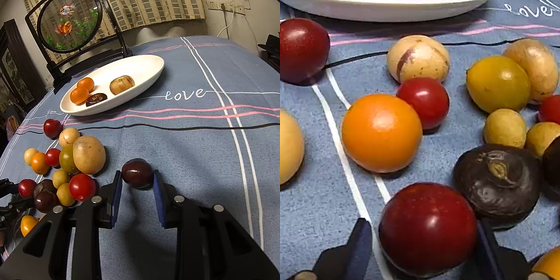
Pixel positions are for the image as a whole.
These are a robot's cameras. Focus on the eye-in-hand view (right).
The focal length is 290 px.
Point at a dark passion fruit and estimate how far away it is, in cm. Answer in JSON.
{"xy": [497, 184], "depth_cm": 13.0}
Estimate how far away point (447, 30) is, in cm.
24.0
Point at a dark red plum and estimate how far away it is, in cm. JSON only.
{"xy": [427, 227], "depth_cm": 9.7}
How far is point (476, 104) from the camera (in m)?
0.190
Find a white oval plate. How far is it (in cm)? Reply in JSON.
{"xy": [381, 8], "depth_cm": 19.2}
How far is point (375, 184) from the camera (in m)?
0.143
